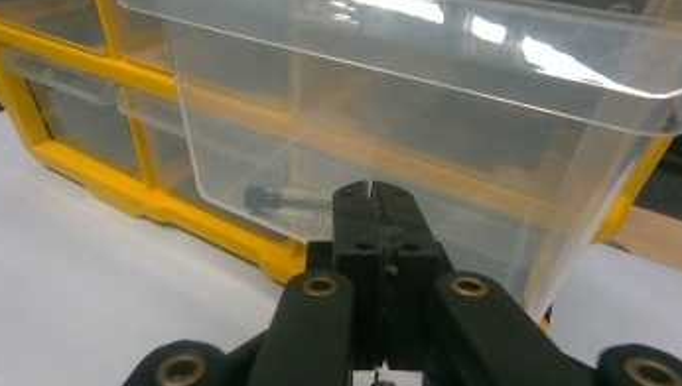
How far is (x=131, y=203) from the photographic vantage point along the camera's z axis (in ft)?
0.988

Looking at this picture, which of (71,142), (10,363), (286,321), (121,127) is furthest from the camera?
(71,142)

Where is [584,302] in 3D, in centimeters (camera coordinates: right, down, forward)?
(15.5, 7.0, 27.6)

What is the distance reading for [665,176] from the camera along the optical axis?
60.36 inches

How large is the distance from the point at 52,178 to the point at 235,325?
217 mm

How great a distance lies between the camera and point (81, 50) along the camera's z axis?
247 millimetres

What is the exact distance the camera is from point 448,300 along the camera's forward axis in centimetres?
7.0

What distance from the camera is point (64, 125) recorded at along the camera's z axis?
317 millimetres

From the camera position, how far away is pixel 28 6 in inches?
9.96

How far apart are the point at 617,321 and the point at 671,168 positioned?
1.649m

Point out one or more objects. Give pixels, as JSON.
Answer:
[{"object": "clear drawer", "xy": [422, 87]}, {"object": "small dark bolt", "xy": [274, 199]}]

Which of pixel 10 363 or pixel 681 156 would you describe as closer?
pixel 10 363

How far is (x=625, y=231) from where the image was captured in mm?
363

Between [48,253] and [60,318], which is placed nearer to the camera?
[60,318]

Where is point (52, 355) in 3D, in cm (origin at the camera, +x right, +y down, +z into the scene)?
(-15.6, 8.8, 22.4)

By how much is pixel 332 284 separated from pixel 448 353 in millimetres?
22

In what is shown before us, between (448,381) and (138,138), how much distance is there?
255mm

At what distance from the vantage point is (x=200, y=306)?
255 mm
